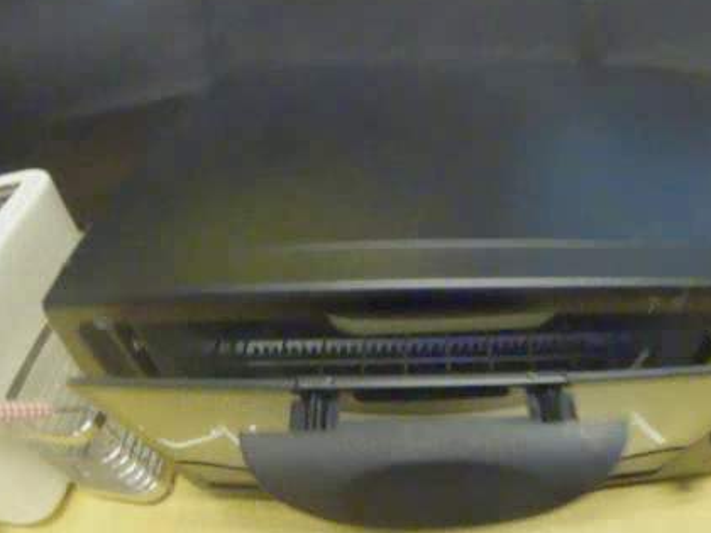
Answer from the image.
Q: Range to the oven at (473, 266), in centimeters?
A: Roughly 16.3 centimeters.
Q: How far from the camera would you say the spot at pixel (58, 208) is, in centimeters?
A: Looks like 34.8 centimeters.
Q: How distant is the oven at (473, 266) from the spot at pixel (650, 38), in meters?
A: Just about 0.417 meters.
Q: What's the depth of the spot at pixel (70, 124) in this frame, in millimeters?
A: Depth: 507 millimeters.
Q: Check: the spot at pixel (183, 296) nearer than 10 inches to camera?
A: Yes
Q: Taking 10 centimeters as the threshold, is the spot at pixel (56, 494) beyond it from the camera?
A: Yes
